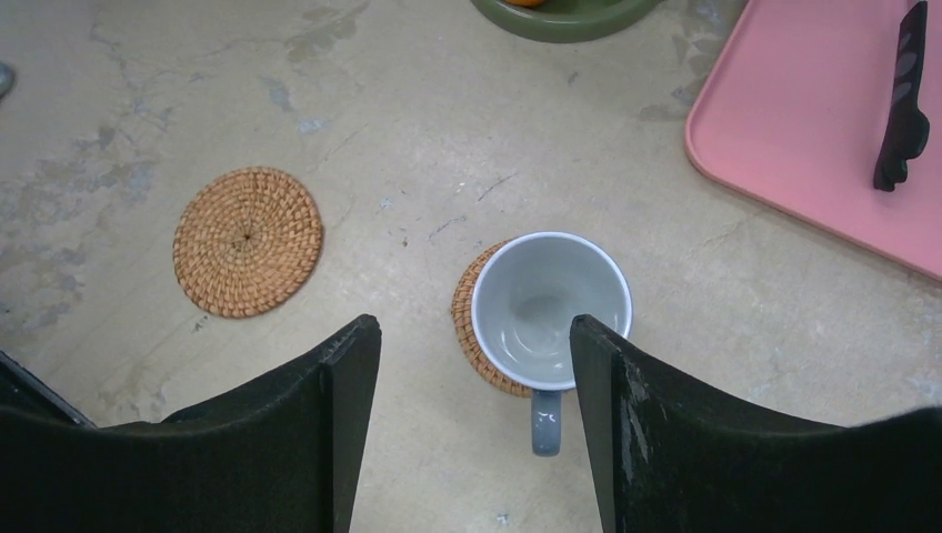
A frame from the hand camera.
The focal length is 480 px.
> Would the woven brown coaster located at (250, 230) make it through a 8 cm-wide passage?
no
> How far is the grey-blue cup from me, looking through this camera?
25.2 cm
> How far into the scene is the woven brown coaster located at (250, 230), counting from the camera?
33.1 cm
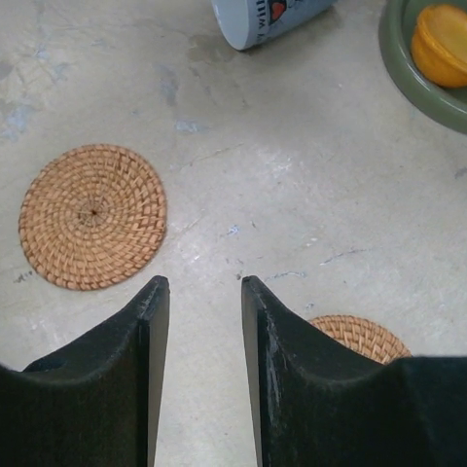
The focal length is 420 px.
> How far is the woven brown coaster located at (93, 208) from me, looking through this camera?
29.7 cm
> How far into the scene is the grey-blue cup, counting from the camera?
28.2 cm
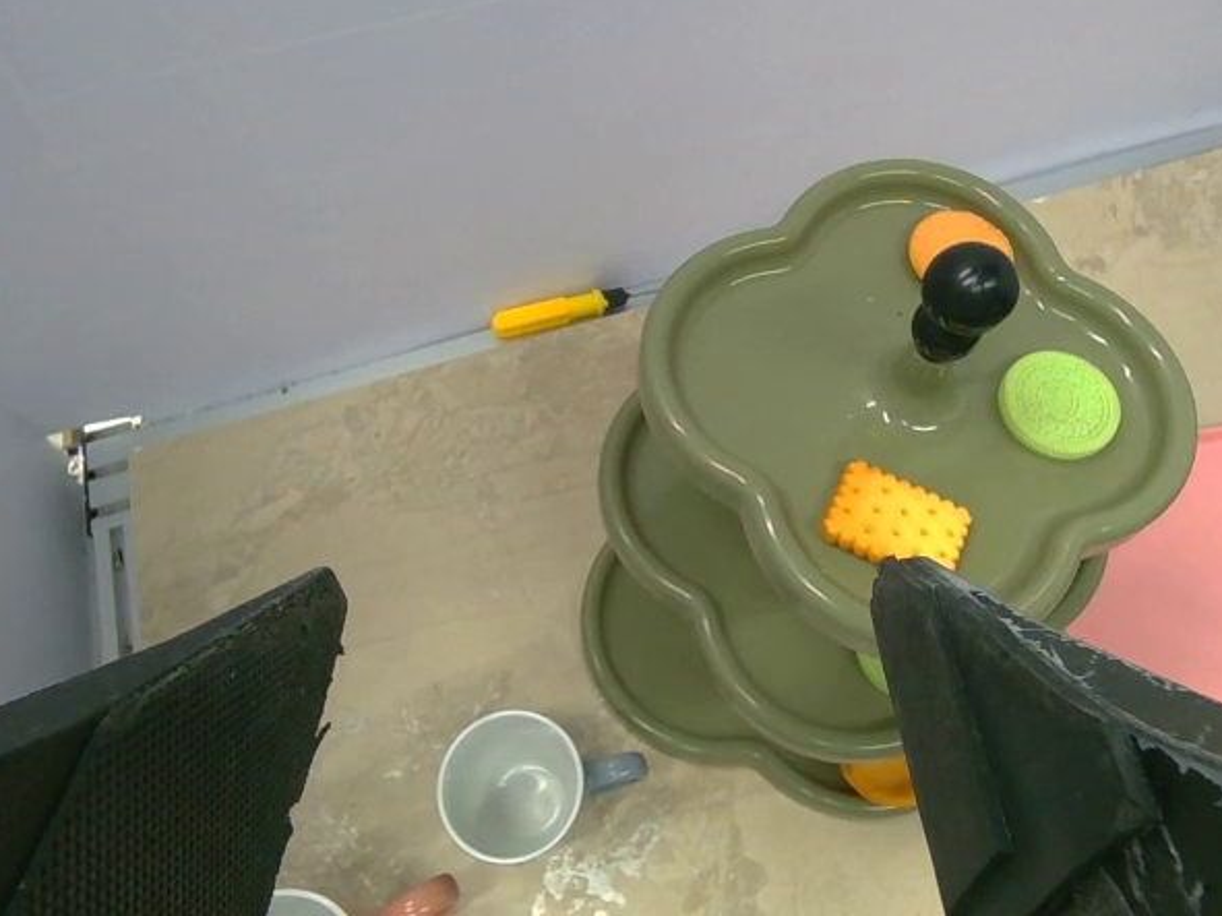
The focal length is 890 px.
> How far is the orange biscuit located at (890, 517) from me, looking through this camera?
30.4 cm
> How far into the scene is the green round pastry located at (1059, 408), counting from the camera?
32.8 cm
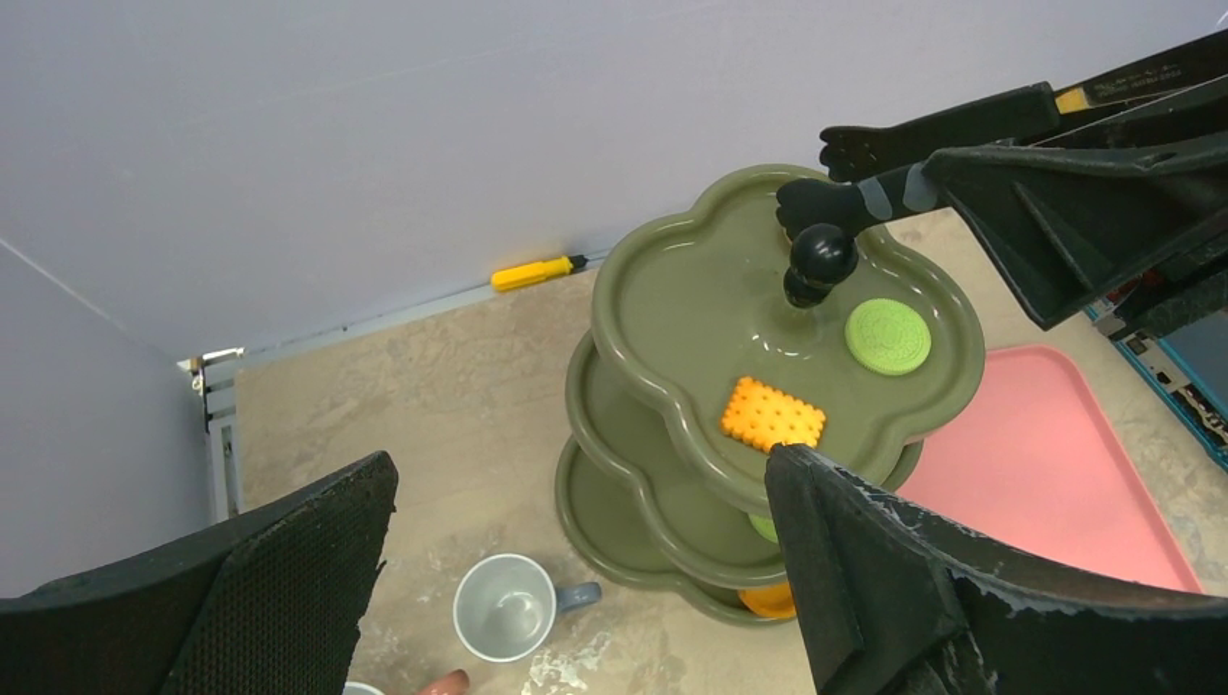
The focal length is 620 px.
> How far is the orange biscuit from me, looking through this camera?
30.1 cm
> How far into the scene is the green round pastry located at (884, 329), counting from the camera?
32.8 cm
